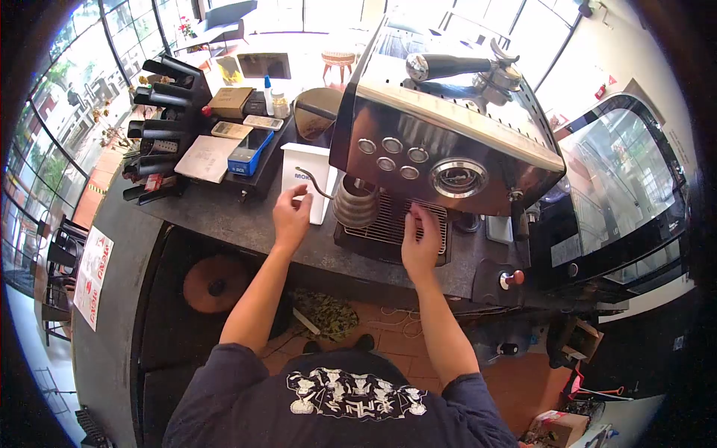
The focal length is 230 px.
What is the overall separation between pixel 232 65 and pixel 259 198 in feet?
1.714

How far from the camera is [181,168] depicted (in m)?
0.565

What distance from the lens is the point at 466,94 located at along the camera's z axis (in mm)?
218

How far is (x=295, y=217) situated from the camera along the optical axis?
0.432 m

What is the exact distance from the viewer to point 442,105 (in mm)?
184

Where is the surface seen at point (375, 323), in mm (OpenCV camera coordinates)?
(142, 607, 1367)

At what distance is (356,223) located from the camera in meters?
0.524

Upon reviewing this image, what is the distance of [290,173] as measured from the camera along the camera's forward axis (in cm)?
56.1

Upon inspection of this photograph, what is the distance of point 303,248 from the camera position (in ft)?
2.085

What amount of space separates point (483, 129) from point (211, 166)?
678mm

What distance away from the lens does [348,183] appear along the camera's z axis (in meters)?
0.450

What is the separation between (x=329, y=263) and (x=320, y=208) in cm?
15.0

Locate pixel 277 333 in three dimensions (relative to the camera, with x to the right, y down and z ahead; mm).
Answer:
(-477, 666, 1282)

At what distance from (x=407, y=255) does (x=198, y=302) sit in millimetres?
880

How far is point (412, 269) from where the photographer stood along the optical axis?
0.400 m

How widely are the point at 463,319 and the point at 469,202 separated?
0.920m

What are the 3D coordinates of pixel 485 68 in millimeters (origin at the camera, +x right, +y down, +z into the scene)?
(172, -207, 206)
